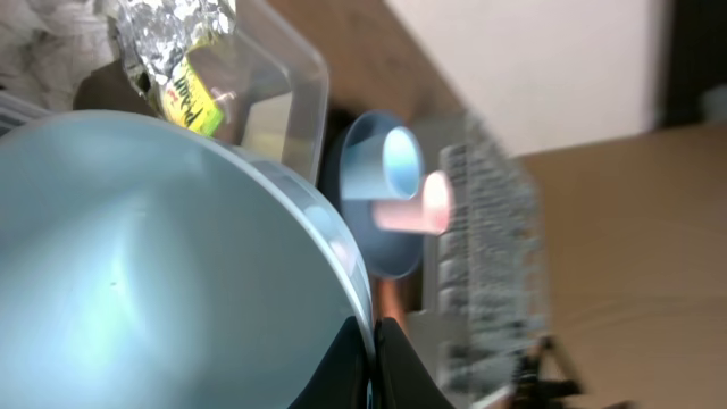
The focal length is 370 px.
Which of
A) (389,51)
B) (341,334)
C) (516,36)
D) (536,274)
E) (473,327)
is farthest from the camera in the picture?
(536,274)

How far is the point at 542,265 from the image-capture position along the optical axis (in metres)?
1.032

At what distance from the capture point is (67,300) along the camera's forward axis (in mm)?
122

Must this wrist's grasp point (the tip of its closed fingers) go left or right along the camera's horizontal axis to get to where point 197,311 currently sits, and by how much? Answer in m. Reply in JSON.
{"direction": "left", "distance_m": 0.064}

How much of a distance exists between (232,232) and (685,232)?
3.648 ft

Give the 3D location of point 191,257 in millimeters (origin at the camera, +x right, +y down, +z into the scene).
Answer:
(-65, 19, 137)

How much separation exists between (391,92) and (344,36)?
4.73 inches

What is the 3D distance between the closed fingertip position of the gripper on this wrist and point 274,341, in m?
0.056

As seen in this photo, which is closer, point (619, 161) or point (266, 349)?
point (266, 349)

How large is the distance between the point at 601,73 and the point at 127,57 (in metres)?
0.830

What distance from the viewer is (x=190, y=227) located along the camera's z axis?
0.133 meters

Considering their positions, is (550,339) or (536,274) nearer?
(550,339)

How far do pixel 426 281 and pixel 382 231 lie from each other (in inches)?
4.32

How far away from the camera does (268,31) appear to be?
257 mm

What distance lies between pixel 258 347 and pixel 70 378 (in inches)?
2.35

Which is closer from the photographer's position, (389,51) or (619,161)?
(389,51)

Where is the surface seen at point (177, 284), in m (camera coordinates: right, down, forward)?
(-0.071, 0.030, 0.139)

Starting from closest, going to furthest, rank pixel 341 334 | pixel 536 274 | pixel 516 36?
pixel 341 334 < pixel 516 36 < pixel 536 274

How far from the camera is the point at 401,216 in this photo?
0.452 meters

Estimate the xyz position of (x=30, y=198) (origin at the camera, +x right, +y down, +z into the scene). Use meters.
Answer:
(-0.097, -0.002, 0.105)

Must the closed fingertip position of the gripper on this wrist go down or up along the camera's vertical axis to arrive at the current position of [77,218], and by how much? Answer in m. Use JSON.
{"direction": "up", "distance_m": 0.029}

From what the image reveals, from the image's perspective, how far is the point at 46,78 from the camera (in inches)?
8.01

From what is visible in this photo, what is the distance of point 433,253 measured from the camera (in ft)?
1.771

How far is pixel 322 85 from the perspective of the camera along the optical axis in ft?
0.941

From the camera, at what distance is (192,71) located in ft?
0.920

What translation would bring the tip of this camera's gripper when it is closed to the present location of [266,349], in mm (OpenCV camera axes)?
(-37, 20, 43)

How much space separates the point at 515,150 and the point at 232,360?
1105 millimetres
